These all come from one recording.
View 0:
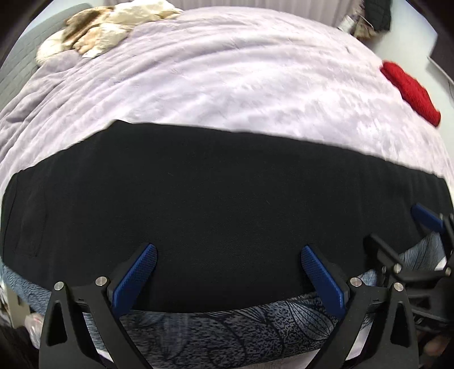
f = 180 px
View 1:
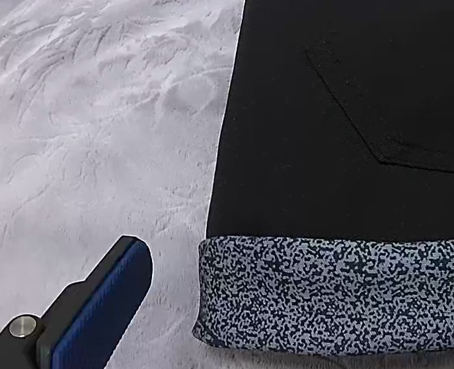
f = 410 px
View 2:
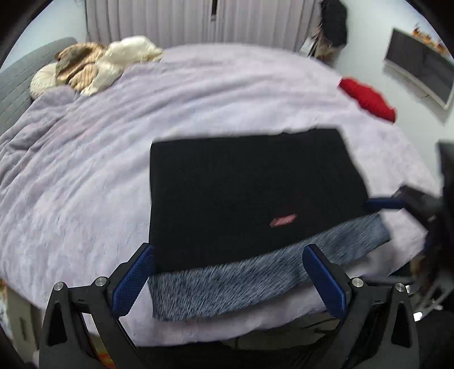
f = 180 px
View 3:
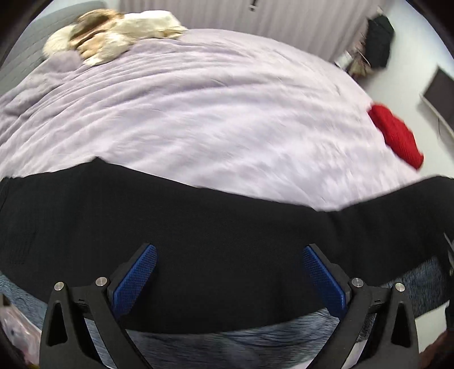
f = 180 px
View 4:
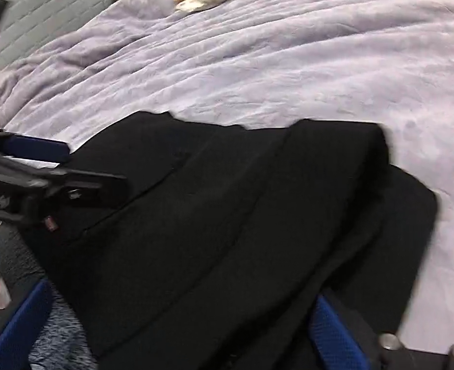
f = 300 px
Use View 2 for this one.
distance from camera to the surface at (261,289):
11.7 cm.
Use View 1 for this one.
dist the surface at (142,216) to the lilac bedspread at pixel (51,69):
14.1 cm.
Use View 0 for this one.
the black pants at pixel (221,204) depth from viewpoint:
12.7 cm.
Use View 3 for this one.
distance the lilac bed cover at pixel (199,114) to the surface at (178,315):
28.1 cm.
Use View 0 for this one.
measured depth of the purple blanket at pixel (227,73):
23.2 cm.
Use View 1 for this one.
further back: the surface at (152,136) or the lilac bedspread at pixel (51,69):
The lilac bedspread at pixel (51,69).
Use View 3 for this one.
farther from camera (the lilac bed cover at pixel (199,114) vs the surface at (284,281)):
The lilac bed cover at pixel (199,114).
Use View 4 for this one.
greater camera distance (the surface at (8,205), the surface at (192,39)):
The surface at (192,39).
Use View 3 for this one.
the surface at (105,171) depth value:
15.8 cm.
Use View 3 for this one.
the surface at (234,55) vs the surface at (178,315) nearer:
The surface at (178,315).
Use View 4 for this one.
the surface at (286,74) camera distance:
35.3 cm.
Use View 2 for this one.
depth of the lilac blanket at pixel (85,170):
24.4 cm.
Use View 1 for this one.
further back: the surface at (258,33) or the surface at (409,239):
The surface at (258,33).
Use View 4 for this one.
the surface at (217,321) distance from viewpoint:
11.5 cm.
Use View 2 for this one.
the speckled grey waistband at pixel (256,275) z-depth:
12.0 cm.
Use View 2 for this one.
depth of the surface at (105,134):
30.2 cm.
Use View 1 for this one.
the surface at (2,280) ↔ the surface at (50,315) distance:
14.6 cm.
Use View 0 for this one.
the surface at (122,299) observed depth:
5.9 cm.
